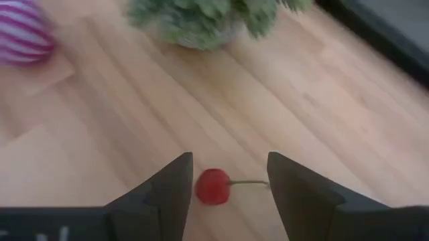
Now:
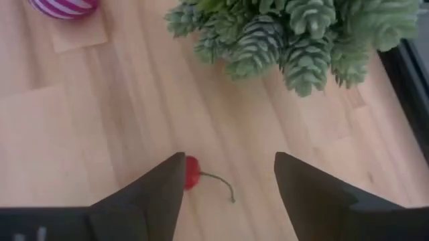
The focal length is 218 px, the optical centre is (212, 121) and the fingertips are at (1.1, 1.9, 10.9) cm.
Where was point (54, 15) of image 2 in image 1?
[17, 59]
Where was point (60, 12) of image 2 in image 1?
[21, 53]
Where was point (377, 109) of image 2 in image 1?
[337, 46]
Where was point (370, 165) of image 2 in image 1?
[356, 90]
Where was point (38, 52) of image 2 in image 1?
[10, 103]
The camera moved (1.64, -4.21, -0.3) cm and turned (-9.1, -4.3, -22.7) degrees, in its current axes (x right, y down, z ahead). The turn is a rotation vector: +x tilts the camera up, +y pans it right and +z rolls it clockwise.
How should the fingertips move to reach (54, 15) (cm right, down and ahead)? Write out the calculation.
Match in image 1: (17, 59)
Lens distortion: small
Without the rotation = (17, 59) rotated by (9.1, 4.3, 22.7) degrees = (75, -46)
Parallax in y = -46 - 15 = -61 px
Pixels from centre = -46 - 121 = -167 px
Depth = (focal length * move down - pixels from centre * move ahead) / parallax = (218 * (-4.21) - (-167) * (-0.3)) / (-61) = (-917.78 - 50.1) / (-61) = -967.88 / (-61) = 15.9 cm
Right of the camera: about -11.7 cm
Down from the camera: about -7.9 cm
From the fingertips = (right, down, depth) - fingertips = (-11.7, -7.9, 15.9) - (1.1, 1.9, 10.9) = (-12.8, -9.8, 5.0) cm
Would closing now pinch that exact spot? no
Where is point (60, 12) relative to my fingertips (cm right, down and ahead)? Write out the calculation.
Match in image 1: (21, 53)
Lens distortion: small
Without the rotation = (21, 53) rotated by (9.1, 4.3, 22.7) degrees = (80, -51)
Parallax in y = -51 - 12 = -63 px
Pixels from centre = -51 - 121 = -172 px
Depth = (focal length * move down - pixels from centre * move ahead) / parallax = (218 * (-4.21) - (-172) * (-0.3)) / (-63) = (-917.78 - 51.6) / (-63) = -969.38 / (-63) = 15.4 cm
Right of the camera: about -10.9 cm
Down from the camera: about -7.8 cm
From the fingertips = (right, down, depth) - fingertips = (-10.9, -7.8, 15.4) - (1.1, 1.9, 10.9) = (-12.0, -9.7, 4.5) cm
Would closing now pinch that exact spot? no
